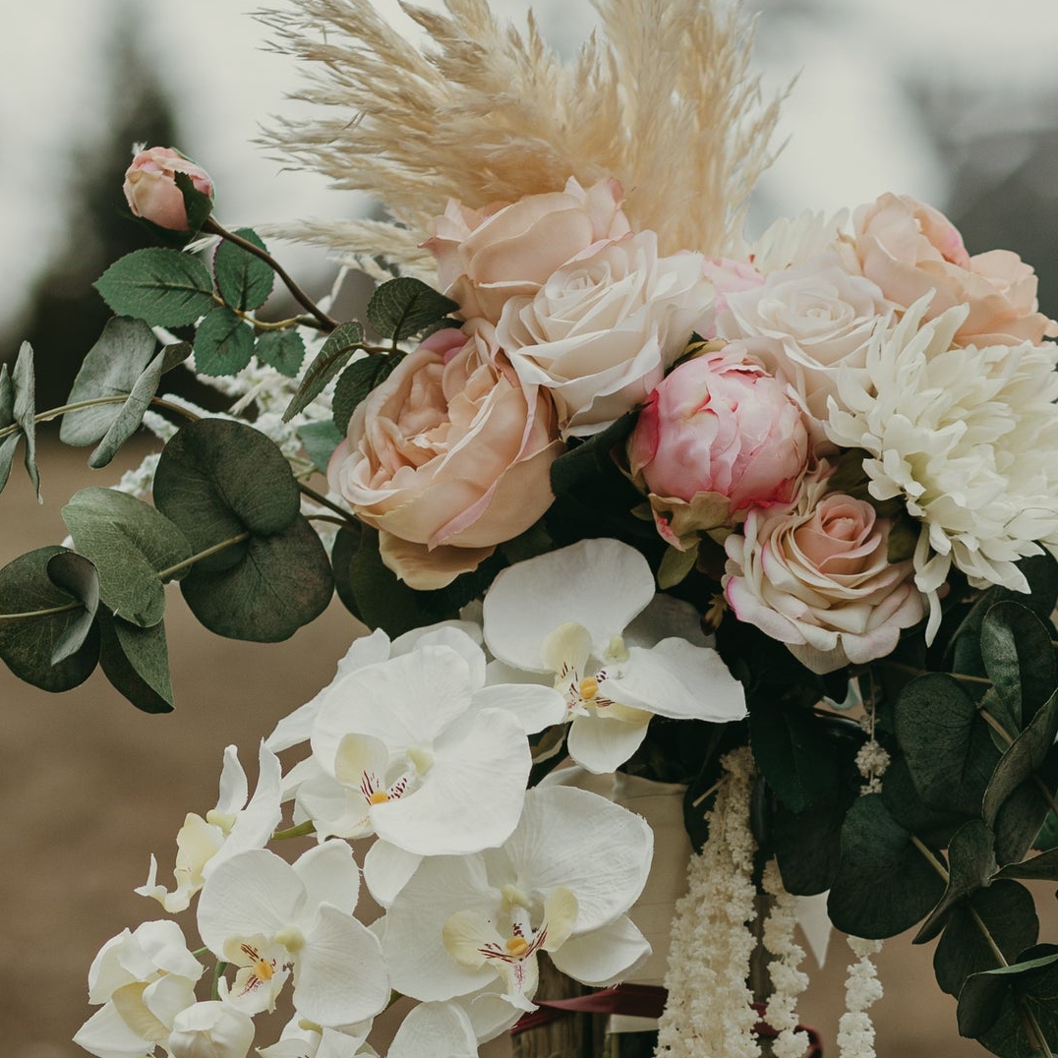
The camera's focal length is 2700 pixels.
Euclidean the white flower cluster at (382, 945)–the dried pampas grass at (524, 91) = 32.2 cm
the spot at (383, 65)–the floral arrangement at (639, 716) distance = 26.6 cm
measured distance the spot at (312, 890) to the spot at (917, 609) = 24.5 cm
